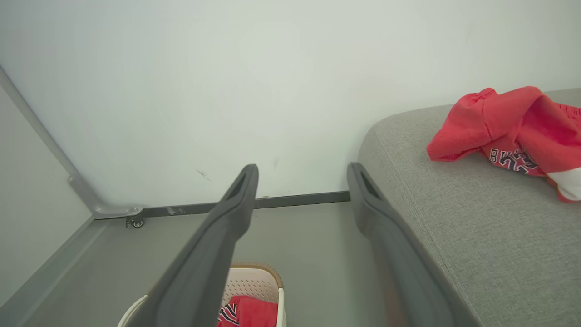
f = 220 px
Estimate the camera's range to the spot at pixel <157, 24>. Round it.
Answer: In camera coordinates, the spot at pixel <157, 24> has a depth of 52 centimetres.
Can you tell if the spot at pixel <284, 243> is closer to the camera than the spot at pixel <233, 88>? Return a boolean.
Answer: false
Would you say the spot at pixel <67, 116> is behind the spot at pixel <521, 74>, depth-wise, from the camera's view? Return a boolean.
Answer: true
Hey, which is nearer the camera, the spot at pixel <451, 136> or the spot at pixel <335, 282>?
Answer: Between the spot at pixel <451, 136> and the spot at pixel <335, 282>, the one closer to the camera is the spot at pixel <451, 136>.
